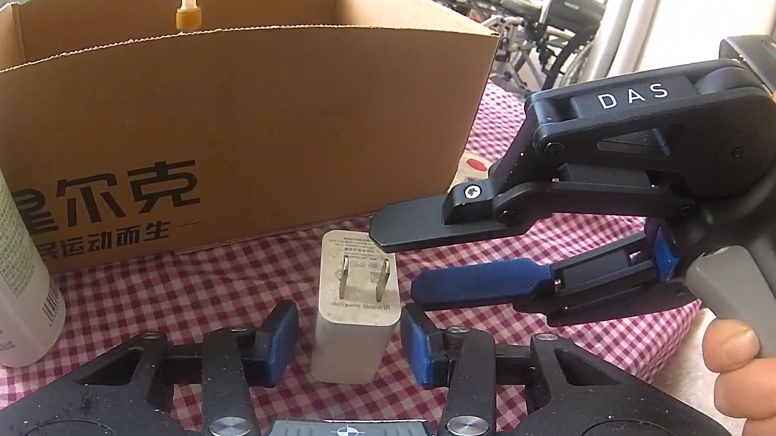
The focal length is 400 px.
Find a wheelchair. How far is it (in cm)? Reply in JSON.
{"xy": [535, 4], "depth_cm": 101.2}
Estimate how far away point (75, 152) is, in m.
0.131
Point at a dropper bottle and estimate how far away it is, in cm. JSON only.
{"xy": [188, 9], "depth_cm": 25.5}
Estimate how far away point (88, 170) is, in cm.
13.9
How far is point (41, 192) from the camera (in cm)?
13.3
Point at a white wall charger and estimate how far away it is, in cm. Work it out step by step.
Position in the image: (353, 319)
Opposite edges: (317, 305), (400, 312)
Span in the image = √((400 - 317)² + (312 - 305)²) = 83 px
True span ≈ 2.6 cm
Depth = focal length × true span / span in the image = 400 × 2.6 / 83 = 12.5 cm
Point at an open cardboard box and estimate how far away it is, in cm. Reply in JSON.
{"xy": [241, 132], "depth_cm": 16.1}
